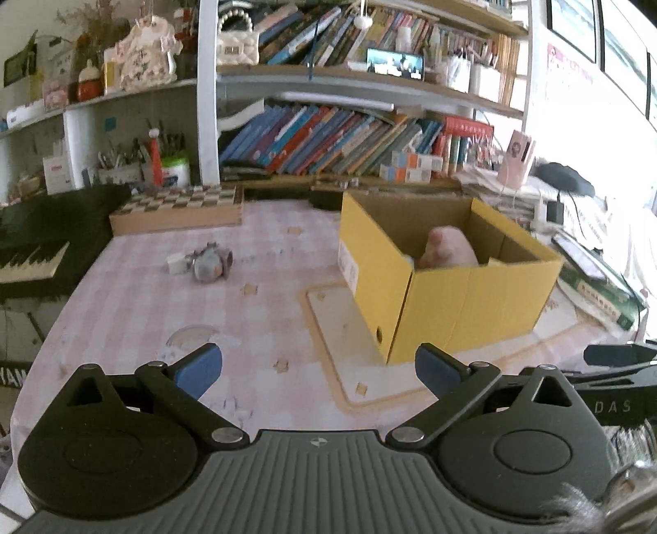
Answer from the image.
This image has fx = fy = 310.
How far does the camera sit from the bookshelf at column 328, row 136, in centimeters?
Close to 75.3 cm.
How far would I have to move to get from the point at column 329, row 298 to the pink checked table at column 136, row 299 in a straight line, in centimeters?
Estimated: 26.9 cm.
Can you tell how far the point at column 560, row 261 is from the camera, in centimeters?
Close to 28.7 cm.
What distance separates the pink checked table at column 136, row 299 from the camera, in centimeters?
Looks like 37.4 cm.
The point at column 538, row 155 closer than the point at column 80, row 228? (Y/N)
N
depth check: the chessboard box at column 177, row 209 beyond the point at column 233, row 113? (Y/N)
N
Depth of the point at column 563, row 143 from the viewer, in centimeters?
About 111.9 cm from the camera.
